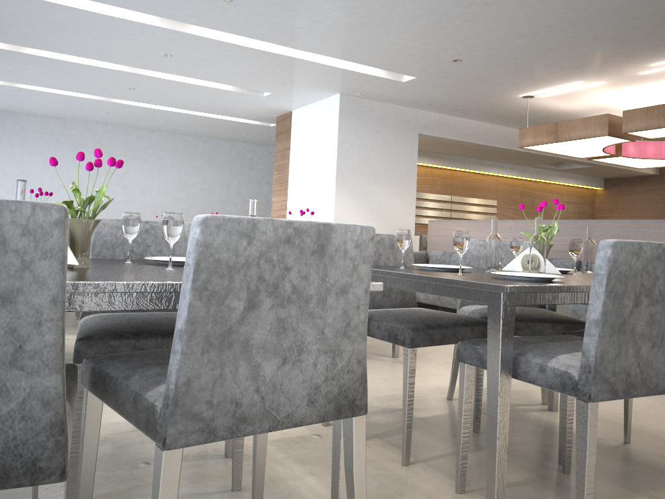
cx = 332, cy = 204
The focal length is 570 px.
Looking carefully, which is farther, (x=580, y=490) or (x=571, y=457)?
(x=571, y=457)

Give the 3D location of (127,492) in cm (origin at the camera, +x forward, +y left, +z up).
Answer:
(159, 57, -80)

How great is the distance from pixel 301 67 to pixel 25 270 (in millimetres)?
5486

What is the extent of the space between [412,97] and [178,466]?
6.47m

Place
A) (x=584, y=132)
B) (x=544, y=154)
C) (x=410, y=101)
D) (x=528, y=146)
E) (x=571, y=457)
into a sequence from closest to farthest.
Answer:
1. (x=571, y=457)
2. (x=584, y=132)
3. (x=528, y=146)
4. (x=410, y=101)
5. (x=544, y=154)

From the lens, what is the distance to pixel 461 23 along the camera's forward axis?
4.62 metres

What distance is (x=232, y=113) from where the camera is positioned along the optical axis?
27.9 ft

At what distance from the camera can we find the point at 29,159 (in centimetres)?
931

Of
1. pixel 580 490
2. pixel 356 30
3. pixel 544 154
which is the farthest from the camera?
pixel 544 154

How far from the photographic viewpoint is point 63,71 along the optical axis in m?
6.66

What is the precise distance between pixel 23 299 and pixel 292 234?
0.43 m

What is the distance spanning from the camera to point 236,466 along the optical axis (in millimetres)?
1634

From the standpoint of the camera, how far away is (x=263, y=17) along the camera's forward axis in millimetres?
4700

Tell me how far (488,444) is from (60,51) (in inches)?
231

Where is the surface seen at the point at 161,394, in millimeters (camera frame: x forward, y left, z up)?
(991, 295, -329)

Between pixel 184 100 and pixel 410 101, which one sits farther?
pixel 184 100

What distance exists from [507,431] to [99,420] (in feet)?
3.24

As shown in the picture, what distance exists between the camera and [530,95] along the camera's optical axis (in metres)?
6.68

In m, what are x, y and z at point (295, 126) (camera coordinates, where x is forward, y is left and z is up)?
(8.02, 0.52, 1.09)

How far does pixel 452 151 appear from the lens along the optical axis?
904 centimetres

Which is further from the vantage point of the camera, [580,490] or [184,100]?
[184,100]

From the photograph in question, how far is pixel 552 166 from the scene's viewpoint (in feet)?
33.9

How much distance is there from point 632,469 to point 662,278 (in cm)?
91
